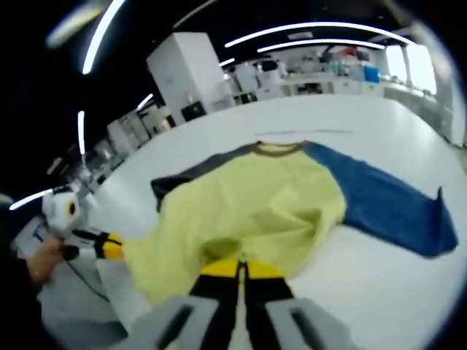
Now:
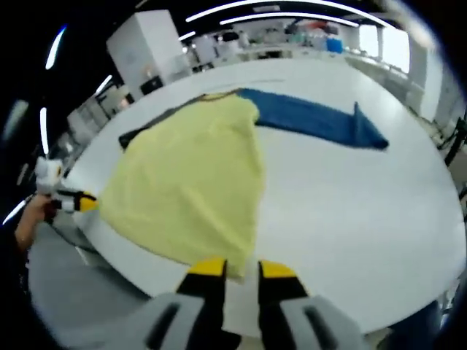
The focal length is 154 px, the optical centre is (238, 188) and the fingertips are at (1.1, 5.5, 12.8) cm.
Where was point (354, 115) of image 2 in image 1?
[437, 208]
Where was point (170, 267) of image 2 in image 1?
out of view
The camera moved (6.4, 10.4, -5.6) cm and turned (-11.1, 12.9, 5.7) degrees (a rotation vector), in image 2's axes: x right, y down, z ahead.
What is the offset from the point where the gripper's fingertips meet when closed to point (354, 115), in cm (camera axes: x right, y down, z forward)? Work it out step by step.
In image 1: (437, 208)
Lens distortion: too large to triangulate
Depth by eye ≈ 18.6 cm
Right of the camera ≈ 19.8 cm
Down from the camera ≈ -12.6 cm
From the fingertips = (right, down, depth) - fingertips = (19.8, -12.6, 18.6) - (1.1, 5.5, 12.8) = (18.7, -18.1, 5.8) cm
Between the fingers? no
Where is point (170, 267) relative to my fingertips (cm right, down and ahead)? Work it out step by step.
In image 1: out of view, so can't triangulate
Depth by eye ≈ 13.7 cm
Right of the camera ≈ -7.2 cm
Down from the camera ≈ 8.4 cm
From the fingertips = (right, down, depth) - fingertips = (-7.2, 8.4, 13.7) - (1.1, 5.5, 12.8) = (-8.3, 2.9, 0.9) cm
Between the fingers? no
